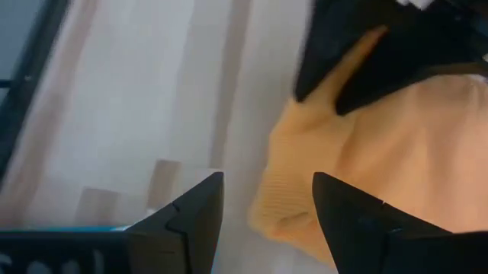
Is the pointing axis of your fingers within 5 centimeters of the orange towel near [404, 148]?
A. Yes
B. No
-> B
Estimate depth: the orange towel.
A. 7.7 centimeters
B. 3.5 centimeters
C. 17.0 centimeters
D. 1.6 centimeters
-> C
